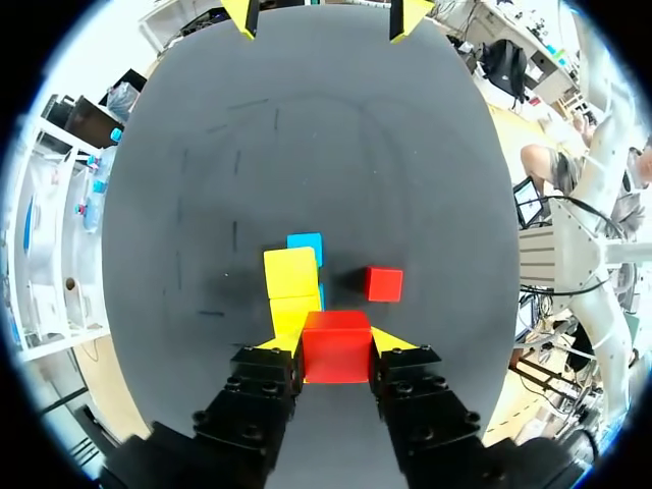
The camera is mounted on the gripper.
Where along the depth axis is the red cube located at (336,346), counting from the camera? 8.7cm
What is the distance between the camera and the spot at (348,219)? 22.2cm
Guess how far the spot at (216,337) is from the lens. 20.8cm
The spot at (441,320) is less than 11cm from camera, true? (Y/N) N
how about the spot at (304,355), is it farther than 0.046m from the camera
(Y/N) Y
